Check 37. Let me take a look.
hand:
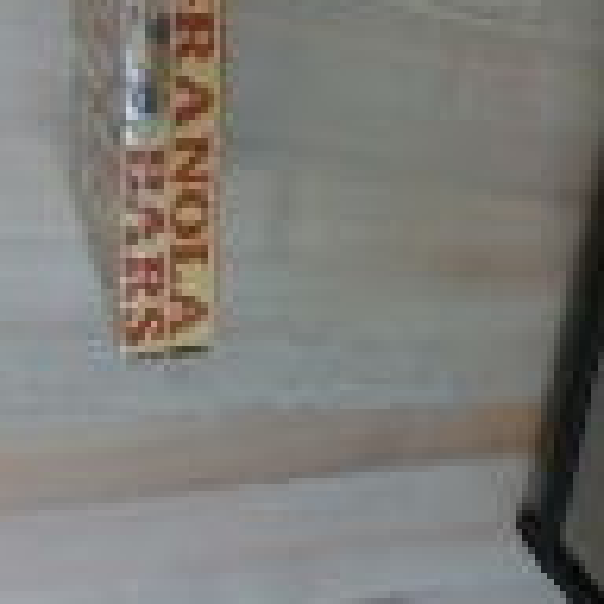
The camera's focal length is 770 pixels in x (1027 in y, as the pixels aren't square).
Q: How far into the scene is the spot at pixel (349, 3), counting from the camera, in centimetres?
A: It's 41.7 centimeters away.
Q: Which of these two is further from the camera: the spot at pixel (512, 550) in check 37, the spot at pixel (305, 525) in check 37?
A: The spot at pixel (512, 550) in check 37 is the farther one.
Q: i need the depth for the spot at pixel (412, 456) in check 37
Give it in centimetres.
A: Maybe 52.7 centimeters.
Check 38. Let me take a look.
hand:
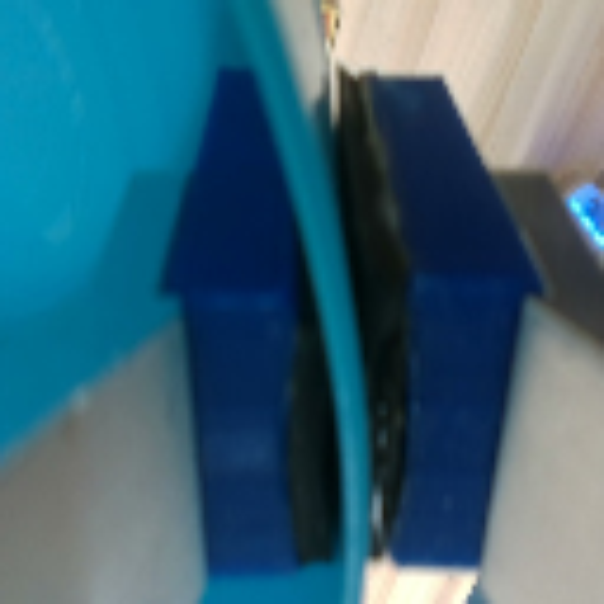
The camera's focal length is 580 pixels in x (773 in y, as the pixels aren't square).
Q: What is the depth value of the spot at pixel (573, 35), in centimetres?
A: Looks like 61.0 centimeters.
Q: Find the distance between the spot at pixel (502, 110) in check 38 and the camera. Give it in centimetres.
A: Roughly 63.8 centimeters from the viewpoint.
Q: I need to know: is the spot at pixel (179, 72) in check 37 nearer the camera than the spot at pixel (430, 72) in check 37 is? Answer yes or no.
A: Yes
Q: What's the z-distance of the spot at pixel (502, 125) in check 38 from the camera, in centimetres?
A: Maybe 64.4 centimeters.
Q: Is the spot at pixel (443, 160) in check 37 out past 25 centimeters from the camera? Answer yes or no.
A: Yes
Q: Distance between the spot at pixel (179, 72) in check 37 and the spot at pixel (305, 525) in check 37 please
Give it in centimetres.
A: Straight line: 29.3 centimeters.
